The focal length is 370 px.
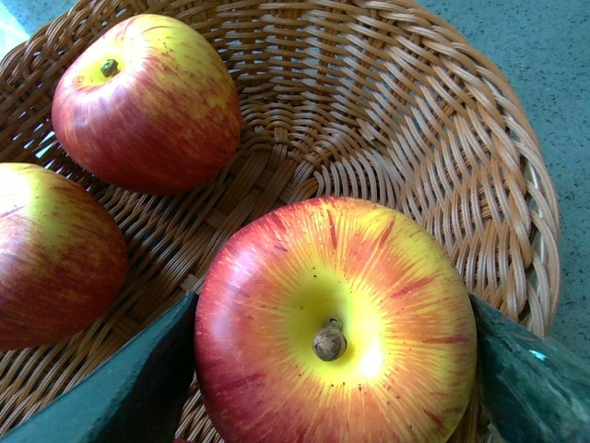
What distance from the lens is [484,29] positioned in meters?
0.258

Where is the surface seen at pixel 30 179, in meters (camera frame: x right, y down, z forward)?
(-0.094, -0.017, 0.129)

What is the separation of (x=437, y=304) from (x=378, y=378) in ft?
0.064

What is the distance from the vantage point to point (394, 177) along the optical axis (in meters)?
0.198

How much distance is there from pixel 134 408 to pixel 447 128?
0.530 feet

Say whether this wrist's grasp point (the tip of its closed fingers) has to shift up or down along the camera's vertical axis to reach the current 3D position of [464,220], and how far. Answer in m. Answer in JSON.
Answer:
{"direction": "up", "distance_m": 0.024}

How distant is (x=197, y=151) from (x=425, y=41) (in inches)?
4.38

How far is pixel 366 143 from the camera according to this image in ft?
0.682

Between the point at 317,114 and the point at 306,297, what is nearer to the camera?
the point at 306,297

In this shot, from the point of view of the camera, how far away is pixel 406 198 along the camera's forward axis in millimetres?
191

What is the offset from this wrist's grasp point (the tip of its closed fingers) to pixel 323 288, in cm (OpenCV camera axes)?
(-0.3, -0.8, -2.1)

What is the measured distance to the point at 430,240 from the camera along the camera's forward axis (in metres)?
0.085

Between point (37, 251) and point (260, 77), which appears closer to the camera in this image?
point (37, 251)

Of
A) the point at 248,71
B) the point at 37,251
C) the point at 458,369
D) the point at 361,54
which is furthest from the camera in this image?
the point at 248,71

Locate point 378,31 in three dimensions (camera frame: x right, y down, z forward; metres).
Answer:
(0.040, -0.094, 0.176)

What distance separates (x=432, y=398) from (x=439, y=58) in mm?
144

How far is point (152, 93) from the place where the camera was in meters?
0.131

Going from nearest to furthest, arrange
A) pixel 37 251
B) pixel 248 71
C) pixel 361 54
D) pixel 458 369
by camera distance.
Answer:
1. pixel 458 369
2. pixel 37 251
3. pixel 361 54
4. pixel 248 71

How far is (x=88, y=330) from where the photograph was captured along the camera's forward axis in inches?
6.69

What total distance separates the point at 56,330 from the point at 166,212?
0.242ft

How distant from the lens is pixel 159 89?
0.131 meters

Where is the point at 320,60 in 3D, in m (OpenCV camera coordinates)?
(0.014, -0.090, 0.199)

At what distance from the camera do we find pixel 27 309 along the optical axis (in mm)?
121

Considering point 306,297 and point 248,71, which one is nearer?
point 306,297

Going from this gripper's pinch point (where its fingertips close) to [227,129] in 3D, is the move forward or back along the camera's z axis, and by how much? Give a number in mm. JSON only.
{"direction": "forward", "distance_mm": 51}

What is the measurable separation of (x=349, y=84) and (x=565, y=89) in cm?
15.5

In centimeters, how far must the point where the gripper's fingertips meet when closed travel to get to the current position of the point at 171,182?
8.8
